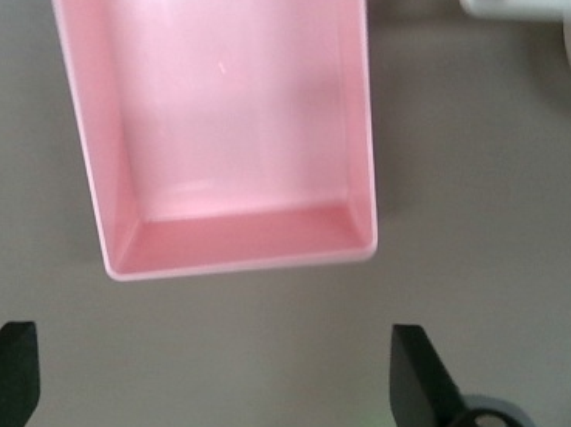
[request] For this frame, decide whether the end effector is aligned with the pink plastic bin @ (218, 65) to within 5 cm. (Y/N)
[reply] N
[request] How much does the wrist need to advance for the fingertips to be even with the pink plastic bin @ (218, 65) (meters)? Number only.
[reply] 0.424
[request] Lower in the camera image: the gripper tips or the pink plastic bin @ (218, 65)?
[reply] the gripper tips
